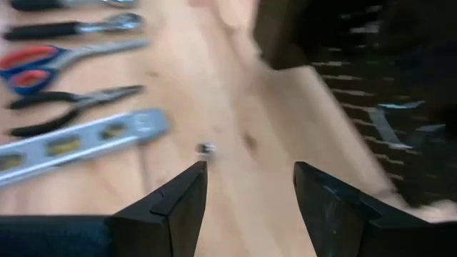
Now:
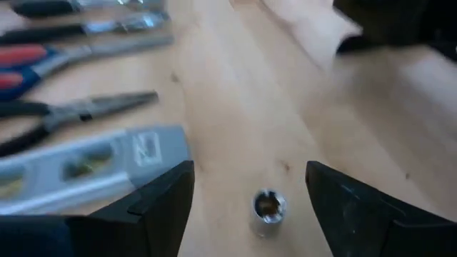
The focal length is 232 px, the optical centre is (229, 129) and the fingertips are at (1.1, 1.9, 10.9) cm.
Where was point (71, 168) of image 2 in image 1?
[103, 133]
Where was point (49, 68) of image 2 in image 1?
[63, 65]
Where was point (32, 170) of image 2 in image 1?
[82, 135]
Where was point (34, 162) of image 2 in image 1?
[81, 130]
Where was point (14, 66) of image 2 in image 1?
[35, 62]
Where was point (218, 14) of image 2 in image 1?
[181, 16]
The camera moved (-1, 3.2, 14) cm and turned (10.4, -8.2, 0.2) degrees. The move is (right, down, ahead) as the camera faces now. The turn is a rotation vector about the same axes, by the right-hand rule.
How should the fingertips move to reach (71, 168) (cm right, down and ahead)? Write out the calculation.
Same point in image 1: (103, 133)
Lens distortion: small
Corrected for the turn = (103, 133) rotated by (-10.4, 8.2, -0.2) degrees = (141, 175)
Parallax in x = 141 − 71 = 70 px
Pixels from centre = 141 − 229 = -88 px
Depth = (focal length × move right − pixels from centre × move ahead) / parallax = (232 × (-1) − (-88) × 14) / 70 = (-232 − (-1232)) / 70 = 1000 / 70 = 14.3 cm
Right of the camera ≈ -9.9 cm
Down from the camera ≈ 2.4 cm
Offset = (right, down, depth) − fingertips = (-9.9, 2.4, 14.3) − (1.1, 1.9, 10.9) = (-11.0, 0.5, 3.4) cm
Between the fingers? no
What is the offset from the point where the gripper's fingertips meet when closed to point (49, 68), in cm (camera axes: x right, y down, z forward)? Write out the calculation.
Same point in image 1: (63, 65)
Lens distortion: small
Corrected for the turn = (63, 65) rotated by (-10.4, 8.2, -0.2) degrees = (113, 113)
Parallax in x = 113 − 49 = 64 px
Pixels from centre = 113 − 229 = -116 px
Depth = (focal length × move right − pixels from centre × move ahead) / parallax = (232 × (-1) − (-116) × 14) / 64 = (-232 − (-1624)) / 64 = 1392 / 64 = 21.8 cm
Right of the camera ≈ -17.2 cm
Down from the camera ≈ -5.7 cm
Offset = (right, down, depth) − fingertips = (-17.2, -5.7, 21.8) − (1.1, 1.9, 10.9) = (-18.3, -7.6, 10.9) cm
Between the fingers? no
